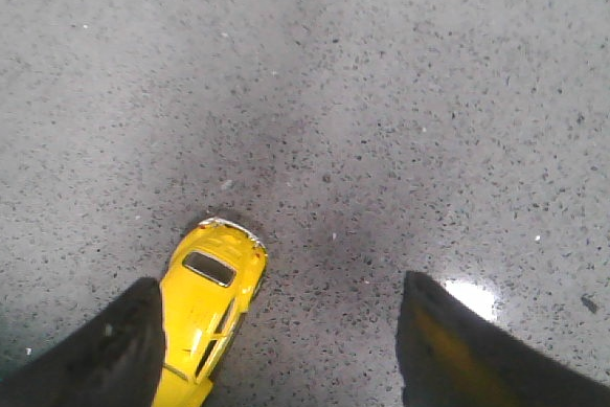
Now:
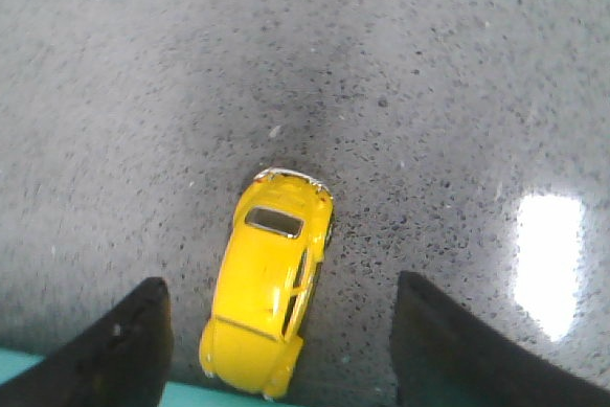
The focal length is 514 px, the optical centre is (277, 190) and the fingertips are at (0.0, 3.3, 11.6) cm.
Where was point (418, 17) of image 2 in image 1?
[367, 111]
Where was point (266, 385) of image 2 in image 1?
out of view
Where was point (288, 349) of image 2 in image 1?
[197, 391]
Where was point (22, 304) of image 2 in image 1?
out of view
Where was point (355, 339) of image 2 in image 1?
[261, 391]
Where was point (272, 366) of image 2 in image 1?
[178, 405]
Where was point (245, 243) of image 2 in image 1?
[178, 282]
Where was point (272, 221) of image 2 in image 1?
[207, 267]
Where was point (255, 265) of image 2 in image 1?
[183, 306]
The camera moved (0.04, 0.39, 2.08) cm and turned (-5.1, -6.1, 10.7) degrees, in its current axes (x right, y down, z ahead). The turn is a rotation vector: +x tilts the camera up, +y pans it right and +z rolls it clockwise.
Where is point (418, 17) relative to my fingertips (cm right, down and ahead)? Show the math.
In image 1: (367, 111)
Lens distortion: small, but the shift is too small to rely on once the turn is undone
Depth by eye ≈ 24.2 cm
Right of the camera = (x − centre x) × depth / focal length = (418 − 277) × 24.2 / 514 = 6.6 cm
Down from the camera = (y − centre y) × depth / focal length = (17 − 190) × 24.2 / 514 = -8.1 cm
Offset = (right, down, depth) − fingertips = (6.6, -8.1, 24.2) − (0.0, 3.3, 11.6) = (6.6, -11.4, 12.6) cm
Is that point where the fingertips would close? no
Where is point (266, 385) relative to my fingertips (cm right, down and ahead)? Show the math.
In image 1: out of view, so can't triangulate
Depth by eye ≈ 22.9 cm
Right of the camera = (x − centre x) × depth / focal length = (266 − 277) × 22.9 / 514 = -0.5 cm
Down from the camera = (y − centre y) × depth / focal length = (385 − 190) × 22.9 / 514 = 8.7 cm
Offset = (right, down, depth) − fingertips = (-0.5, 8.7, 22.9) − (0.0, 3.3, 11.6) = (-0.5, 5.4, 11.3) cm
Is that point where the fingertips would close? no
